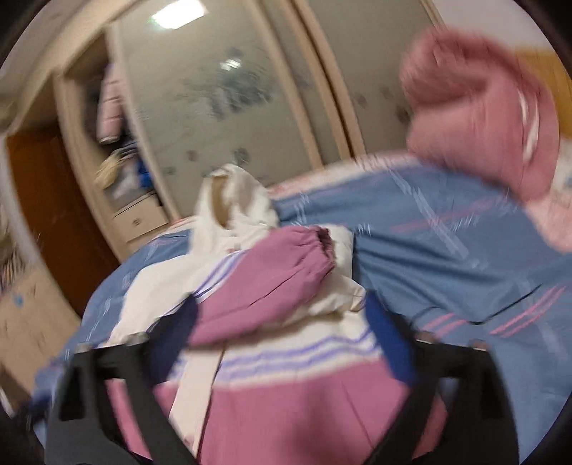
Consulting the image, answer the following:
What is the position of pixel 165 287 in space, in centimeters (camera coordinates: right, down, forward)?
(-21.0, 9.5, 34.7)

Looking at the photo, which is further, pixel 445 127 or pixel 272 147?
pixel 272 147

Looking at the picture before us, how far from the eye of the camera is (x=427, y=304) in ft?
0.691

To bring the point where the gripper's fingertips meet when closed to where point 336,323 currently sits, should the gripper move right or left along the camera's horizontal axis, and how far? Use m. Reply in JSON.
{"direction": "right", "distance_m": 0.063}

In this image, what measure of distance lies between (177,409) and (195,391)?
0.036 metres

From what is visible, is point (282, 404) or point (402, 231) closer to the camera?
point (282, 404)

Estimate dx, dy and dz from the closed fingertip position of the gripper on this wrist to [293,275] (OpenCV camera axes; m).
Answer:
(0.011, 0.012, 0.122)

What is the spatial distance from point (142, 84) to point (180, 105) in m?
0.288

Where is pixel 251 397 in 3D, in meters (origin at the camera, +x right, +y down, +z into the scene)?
(-0.033, 0.172, 0.182)

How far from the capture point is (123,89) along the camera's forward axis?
75.3cm

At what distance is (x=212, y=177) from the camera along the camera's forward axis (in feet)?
1.995

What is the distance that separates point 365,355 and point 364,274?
153 mm

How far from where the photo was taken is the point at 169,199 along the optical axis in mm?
1045

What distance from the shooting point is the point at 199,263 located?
0.401m

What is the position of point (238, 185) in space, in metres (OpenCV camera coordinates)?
(-0.121, -0.133, 0.588)

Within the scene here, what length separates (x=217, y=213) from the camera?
56.2cm

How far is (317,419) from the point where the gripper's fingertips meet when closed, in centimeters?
13.0

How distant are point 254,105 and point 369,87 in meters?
0.546

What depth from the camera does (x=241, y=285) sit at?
270 millimetres

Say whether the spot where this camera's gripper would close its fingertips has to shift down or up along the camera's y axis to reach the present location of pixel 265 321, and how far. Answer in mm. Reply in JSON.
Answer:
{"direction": "down", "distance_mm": 63}

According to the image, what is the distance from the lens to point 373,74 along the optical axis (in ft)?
2.528

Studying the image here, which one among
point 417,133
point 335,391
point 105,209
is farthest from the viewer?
point 105,209

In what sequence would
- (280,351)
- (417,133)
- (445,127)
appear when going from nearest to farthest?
(280,351) → (445,127) → (417,133)

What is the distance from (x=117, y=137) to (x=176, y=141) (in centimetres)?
44.2

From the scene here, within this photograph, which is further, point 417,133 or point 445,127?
point 417,133

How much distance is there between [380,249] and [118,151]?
1.439m

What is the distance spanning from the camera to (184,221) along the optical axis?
3.339 ft
